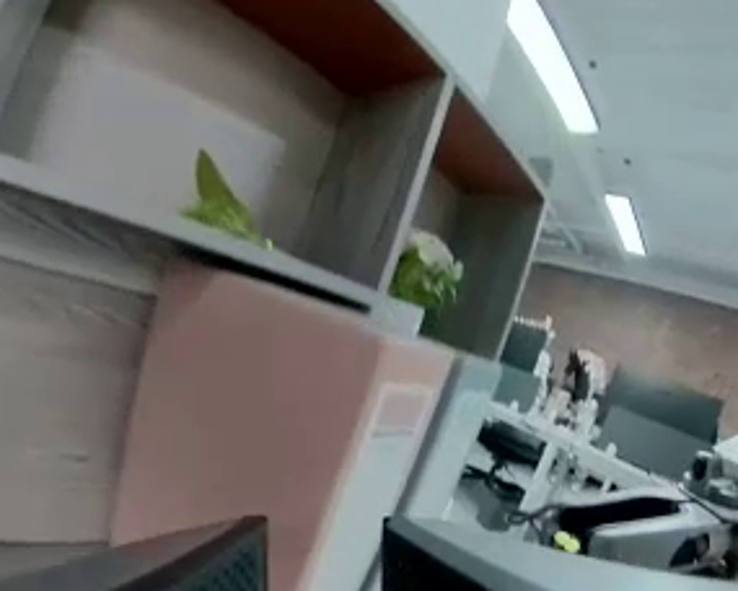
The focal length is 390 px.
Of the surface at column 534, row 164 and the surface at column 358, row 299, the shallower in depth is the surface at column 358, row 299.
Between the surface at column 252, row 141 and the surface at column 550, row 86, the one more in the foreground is the surface at column 252, row 141.
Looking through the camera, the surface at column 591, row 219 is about 4346mm away.
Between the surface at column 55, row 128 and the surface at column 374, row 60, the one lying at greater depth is the surface at column 374, row 60.
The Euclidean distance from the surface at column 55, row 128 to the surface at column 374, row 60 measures 278mm.
